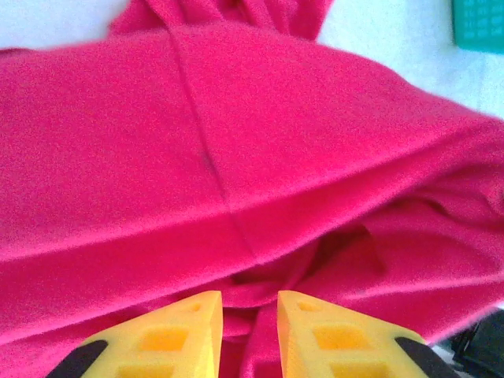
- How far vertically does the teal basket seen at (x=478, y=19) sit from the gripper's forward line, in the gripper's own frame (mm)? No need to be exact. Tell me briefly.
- About 92 mm up.
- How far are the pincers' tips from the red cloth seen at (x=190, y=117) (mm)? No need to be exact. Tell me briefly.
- Around 85 mm to the red cloth.
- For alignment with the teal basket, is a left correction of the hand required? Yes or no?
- No
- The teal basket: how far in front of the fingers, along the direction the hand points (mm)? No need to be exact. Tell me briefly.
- It's 293 mm.
